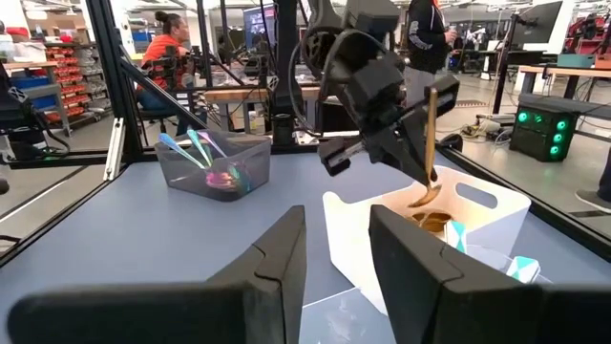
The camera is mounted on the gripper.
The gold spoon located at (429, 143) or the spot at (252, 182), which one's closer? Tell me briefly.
Looks like the gold spoon located at (429, 143).
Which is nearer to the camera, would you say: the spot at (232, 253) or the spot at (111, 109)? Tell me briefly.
Looks like the spot at (232, 253).
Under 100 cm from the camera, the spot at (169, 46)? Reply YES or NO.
NO
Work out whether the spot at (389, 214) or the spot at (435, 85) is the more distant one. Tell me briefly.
My answer is the spot at (435, 85).
